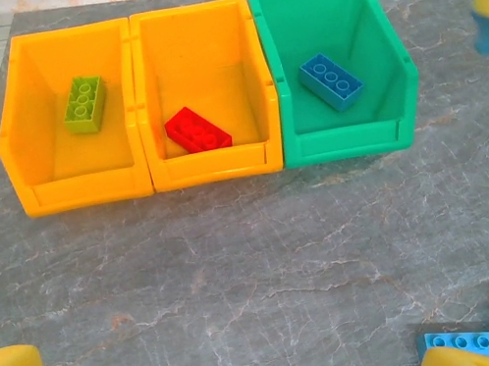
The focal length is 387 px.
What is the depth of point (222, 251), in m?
0.36
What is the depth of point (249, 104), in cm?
42.1
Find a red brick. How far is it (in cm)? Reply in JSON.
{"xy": [197, 130], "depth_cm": 38.8}
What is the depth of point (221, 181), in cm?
38.8
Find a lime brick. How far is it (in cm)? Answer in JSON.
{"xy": [85, 104], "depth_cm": 40.9}
